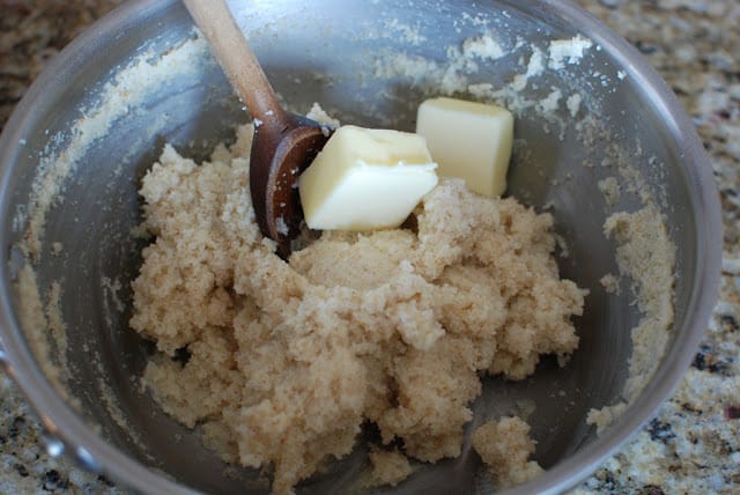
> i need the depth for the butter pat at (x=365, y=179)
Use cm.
39.5 cm
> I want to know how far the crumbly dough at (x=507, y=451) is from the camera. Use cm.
38.4 cm
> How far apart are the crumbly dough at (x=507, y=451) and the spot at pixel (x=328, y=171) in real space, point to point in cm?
11.0 cm
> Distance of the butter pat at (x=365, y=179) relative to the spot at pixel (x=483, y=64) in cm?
8.4 cm
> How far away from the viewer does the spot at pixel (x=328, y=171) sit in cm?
40.3 cm
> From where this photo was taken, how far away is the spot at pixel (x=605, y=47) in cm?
41.2 cm
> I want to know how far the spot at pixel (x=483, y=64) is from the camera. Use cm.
44.9 cm
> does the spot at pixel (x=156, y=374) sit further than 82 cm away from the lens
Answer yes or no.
no
